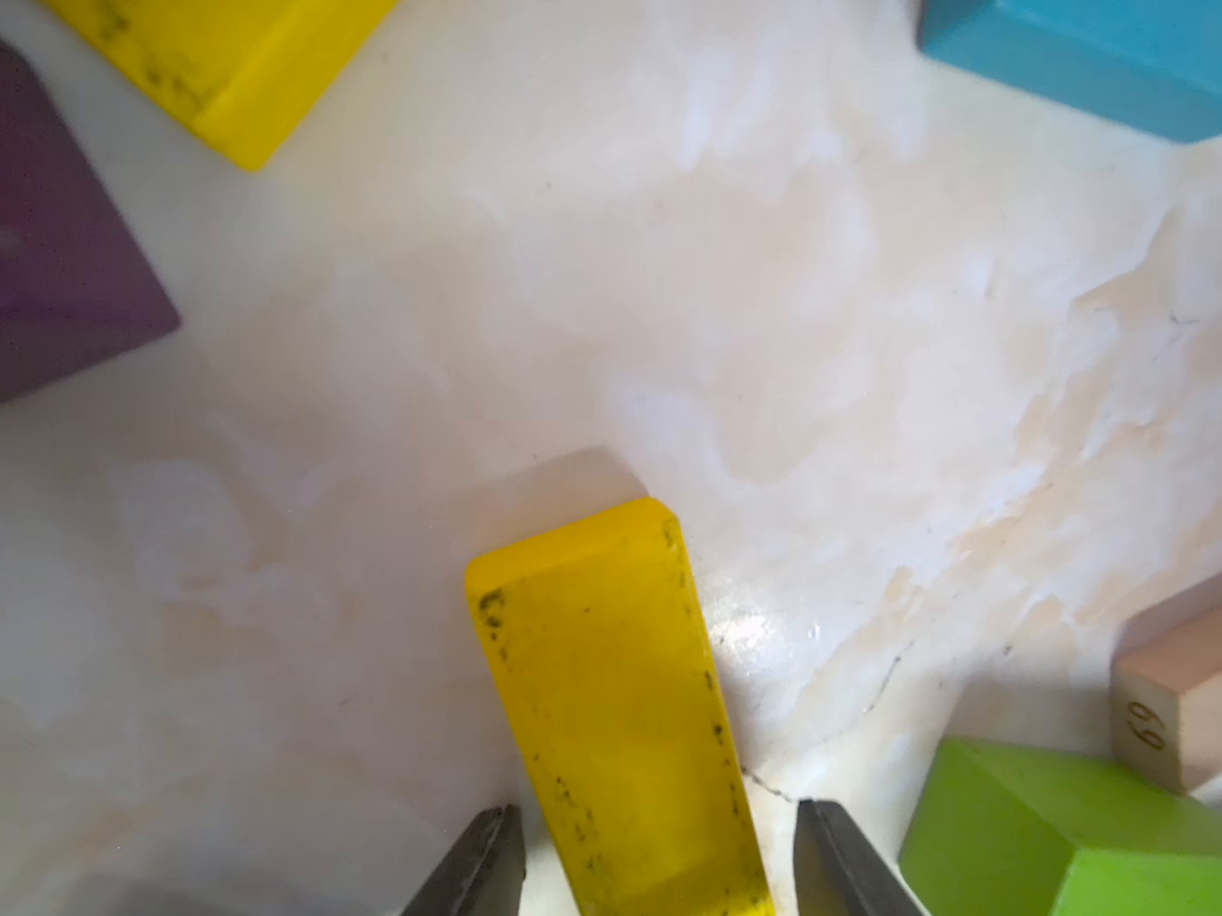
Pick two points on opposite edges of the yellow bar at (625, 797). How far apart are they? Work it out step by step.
True span ≈ 2.8 cm
Edges: (548, 825), (737, 759)
Apparent span = √((737 − 548)² + (825 − 759)²) = 200 px
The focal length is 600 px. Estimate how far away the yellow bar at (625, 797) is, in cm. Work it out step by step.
Distance from the camera = focal length × true span / apparent span = 600 × 2.8 / 200 = 8.4 cm
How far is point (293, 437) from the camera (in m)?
0.078
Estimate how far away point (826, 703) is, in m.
0.112
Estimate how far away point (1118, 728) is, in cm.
13.4
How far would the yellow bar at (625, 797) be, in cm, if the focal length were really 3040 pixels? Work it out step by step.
Distance from the camera = focal length × true span / apparent span = 3040 × 2.8 / 200 = 42.6 cm
